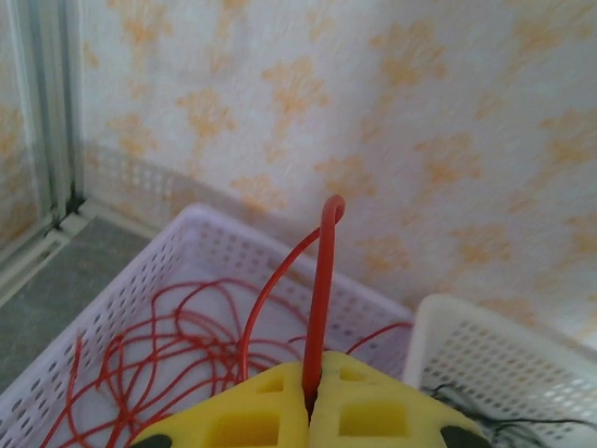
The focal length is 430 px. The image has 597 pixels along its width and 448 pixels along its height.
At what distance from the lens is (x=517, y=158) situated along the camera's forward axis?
0.335 m

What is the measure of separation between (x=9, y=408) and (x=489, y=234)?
38.7cm

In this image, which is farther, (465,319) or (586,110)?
(465,319)

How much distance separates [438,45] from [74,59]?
1.066 ft

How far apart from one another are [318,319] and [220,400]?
0.025 m

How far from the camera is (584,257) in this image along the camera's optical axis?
368 mm

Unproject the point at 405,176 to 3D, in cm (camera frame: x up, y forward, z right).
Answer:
(4.2, 37.6, 9.5)

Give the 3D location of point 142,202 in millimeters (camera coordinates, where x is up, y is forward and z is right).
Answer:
(24, 498, -179)

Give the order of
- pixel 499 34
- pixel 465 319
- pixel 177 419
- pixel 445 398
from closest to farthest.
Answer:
pixel 177 419 → pixel 499 34 → pixel 465 319 → pixel 445 398

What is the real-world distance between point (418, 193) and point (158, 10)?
0.884ft

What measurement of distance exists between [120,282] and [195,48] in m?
0.203

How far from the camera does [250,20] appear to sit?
13.17 inches

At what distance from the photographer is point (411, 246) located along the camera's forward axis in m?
0.419

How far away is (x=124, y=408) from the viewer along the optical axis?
344 mm

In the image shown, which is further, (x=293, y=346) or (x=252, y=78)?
(x=293, y=346)

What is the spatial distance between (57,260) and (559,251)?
476 millimetres

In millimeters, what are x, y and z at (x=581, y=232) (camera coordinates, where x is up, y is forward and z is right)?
(-7, 355, 242)

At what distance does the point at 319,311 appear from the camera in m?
0.089

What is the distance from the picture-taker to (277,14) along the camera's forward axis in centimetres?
32.6

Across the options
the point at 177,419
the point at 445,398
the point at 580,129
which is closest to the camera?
the point at 177,419

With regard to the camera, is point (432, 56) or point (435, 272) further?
point (435, 272)

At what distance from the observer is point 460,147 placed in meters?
0.344

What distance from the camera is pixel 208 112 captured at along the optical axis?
0.399 metres
